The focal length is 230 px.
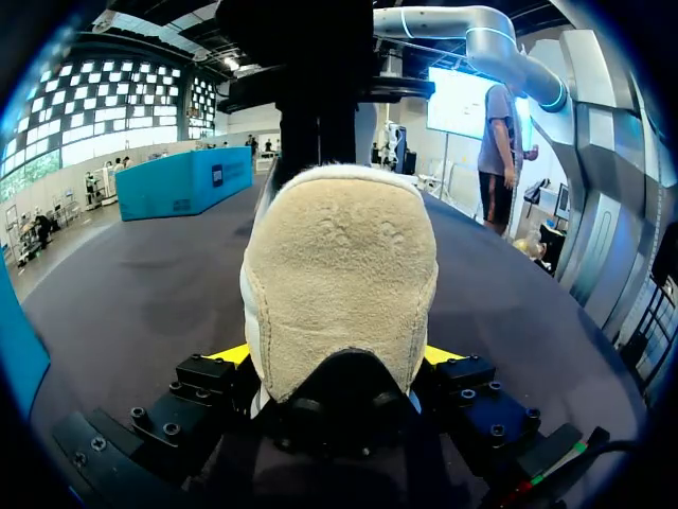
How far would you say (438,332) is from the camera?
16.1 cm

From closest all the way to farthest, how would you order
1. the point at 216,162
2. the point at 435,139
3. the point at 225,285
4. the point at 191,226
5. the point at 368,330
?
1. the point at 368,330
2. the point at 225,285
3. the point at 191,226
4. the point at 216,162
5. the point at 435,139

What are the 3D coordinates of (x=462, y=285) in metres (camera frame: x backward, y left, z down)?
(-0.221, -0.139, 0.029)

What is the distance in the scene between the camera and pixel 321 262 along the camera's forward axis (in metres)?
0.061

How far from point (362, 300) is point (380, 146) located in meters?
4.957

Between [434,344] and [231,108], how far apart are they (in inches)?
8.71

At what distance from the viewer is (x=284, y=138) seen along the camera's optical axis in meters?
0.116

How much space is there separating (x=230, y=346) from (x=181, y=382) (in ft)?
0.279

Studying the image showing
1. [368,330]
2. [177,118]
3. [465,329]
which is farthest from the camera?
[177,118]

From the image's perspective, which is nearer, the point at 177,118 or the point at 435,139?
the point at 435,139

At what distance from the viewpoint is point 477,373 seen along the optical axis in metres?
0.063

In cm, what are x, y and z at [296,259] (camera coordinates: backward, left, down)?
(-6.2, 1.1, 0.0)

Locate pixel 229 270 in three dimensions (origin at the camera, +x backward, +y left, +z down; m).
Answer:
(-0.227, 0.119, 0.013)

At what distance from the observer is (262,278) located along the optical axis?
66 millimetres

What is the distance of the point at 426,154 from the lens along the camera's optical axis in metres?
4.046

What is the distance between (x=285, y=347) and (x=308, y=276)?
0.025 meters

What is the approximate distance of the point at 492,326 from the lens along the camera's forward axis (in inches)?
6.43

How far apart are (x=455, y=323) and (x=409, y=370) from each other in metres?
0.124

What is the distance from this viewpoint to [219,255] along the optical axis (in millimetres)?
257

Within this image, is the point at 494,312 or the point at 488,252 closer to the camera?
the point at 494,312

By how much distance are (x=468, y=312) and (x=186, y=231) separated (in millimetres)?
424

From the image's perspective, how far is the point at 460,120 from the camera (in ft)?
4.842
